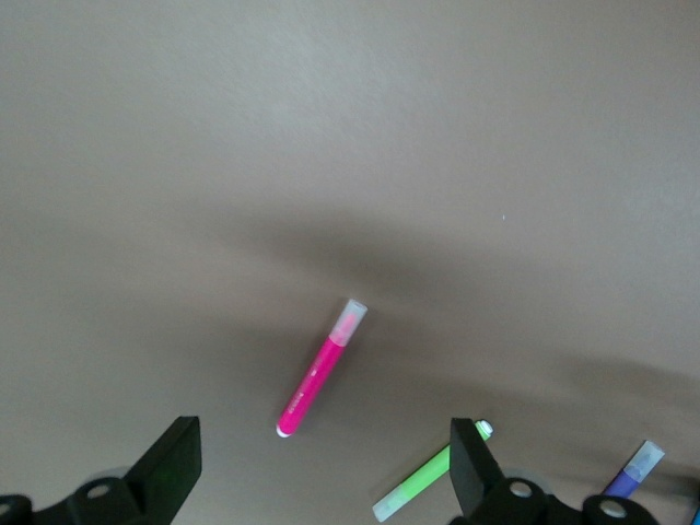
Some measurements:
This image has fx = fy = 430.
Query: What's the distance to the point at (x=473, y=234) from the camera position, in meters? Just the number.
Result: 0.322
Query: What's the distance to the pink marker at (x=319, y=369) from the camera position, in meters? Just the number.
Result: 0.335
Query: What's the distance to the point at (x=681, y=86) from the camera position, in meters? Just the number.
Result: 0.299
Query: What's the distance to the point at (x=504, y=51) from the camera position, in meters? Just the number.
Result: 0.289
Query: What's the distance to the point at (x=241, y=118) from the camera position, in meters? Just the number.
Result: 0.295
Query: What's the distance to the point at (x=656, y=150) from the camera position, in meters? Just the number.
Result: 0.310
